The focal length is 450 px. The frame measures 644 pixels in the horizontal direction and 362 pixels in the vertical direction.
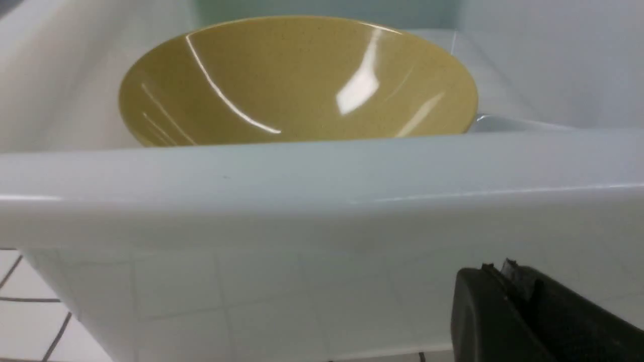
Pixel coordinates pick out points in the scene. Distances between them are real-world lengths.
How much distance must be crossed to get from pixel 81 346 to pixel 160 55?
0.642 feet

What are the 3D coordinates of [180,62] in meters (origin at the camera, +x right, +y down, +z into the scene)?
(-0.105, -0.091, 0.334)

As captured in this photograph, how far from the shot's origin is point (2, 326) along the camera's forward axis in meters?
0.245

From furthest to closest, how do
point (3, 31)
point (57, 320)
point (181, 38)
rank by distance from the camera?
point (181, 38)
point (57, 320)
point (3, 31)

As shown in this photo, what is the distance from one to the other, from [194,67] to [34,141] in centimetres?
17.3

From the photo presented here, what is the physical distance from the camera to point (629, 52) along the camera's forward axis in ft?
1.082

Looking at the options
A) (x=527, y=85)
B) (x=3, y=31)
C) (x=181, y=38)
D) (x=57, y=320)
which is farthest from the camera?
(x=527, y=85)

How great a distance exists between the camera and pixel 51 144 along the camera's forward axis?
199 millimetres

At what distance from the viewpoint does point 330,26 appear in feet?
1.262

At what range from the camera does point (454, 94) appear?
0.300 metres

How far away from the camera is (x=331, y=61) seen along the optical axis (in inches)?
15.01

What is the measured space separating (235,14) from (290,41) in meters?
0.218

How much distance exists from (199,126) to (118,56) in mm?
67

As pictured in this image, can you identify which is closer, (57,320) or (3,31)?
(3,31)

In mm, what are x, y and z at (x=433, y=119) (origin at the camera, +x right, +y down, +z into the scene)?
(72, -44, 298)

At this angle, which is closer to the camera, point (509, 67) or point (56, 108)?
point (56, 108)

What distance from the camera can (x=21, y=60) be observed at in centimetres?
18.6

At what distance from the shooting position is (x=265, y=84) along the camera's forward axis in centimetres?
37.4

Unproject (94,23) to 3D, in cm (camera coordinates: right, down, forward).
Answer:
(-13.0, -9.3, 25.9)

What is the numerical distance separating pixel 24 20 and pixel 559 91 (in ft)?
1.315

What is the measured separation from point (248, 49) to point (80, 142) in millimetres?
182

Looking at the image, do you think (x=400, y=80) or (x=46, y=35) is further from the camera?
(x=400, y=80)

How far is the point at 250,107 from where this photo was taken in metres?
0.364
